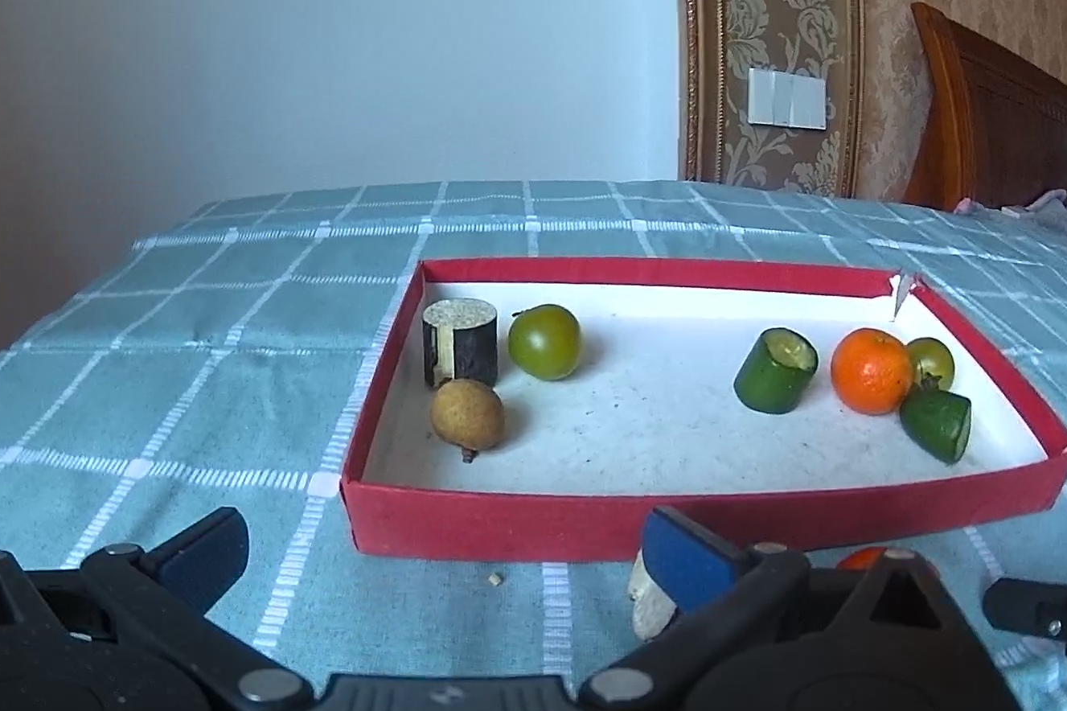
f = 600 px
in this photo, which way does the red box at column 703, row 306 have to slide to end up at the green tomato at column 542, row 334: right or left? Answer: left
Hey, can you tell me if the green tomato at column 542, row 334 is wider than 0.53 inches? Write 1 for yes and 0 for no. Answer: 1
